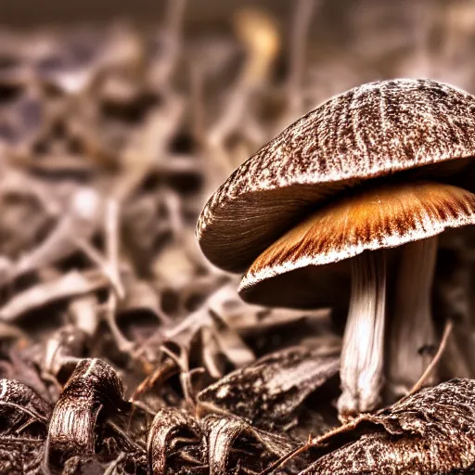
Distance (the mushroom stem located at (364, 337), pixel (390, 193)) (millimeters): 39
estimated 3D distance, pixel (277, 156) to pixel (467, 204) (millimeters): 44
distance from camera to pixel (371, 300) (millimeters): 230
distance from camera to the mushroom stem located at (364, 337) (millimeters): 230
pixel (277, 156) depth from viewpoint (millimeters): 212
